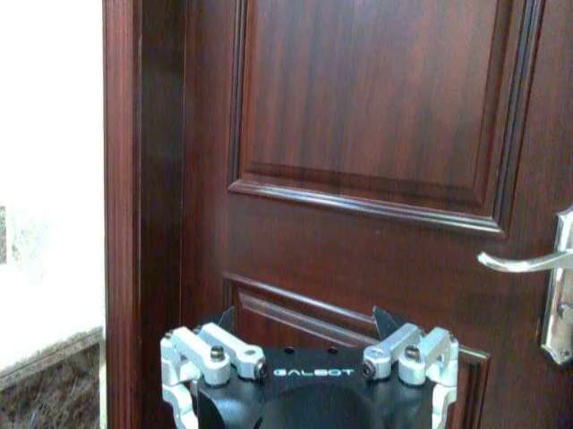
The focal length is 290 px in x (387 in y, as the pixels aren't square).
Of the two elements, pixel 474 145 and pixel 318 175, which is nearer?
pixel 474 145

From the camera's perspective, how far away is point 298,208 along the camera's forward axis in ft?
1.684

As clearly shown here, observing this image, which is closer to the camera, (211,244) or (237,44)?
(237,44)

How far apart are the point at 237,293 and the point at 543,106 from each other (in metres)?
0.519

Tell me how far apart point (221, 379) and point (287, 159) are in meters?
0.415

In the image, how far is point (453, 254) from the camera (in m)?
0.416

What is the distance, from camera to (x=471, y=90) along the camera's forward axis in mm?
394

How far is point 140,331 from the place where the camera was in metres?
0.566

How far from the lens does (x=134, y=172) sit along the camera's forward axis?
52.7 centimetres

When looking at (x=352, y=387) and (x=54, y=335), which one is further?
(x=54, y=335)

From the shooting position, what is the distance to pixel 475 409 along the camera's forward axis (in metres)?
0.417

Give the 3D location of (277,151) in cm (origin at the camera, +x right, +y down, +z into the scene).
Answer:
(-2.2, -9.2, 52.4)

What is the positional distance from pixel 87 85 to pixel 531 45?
29.48 inches

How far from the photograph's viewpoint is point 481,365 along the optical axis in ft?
1.344

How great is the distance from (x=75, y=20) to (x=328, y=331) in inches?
26.97

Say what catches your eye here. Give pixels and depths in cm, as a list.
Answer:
- wall strip (50, 161): 65.2 cm
- door handle (528, 264): 33.6 cm

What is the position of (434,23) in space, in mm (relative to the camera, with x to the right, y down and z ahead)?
(202, -206, 407)

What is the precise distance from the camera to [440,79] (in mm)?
409
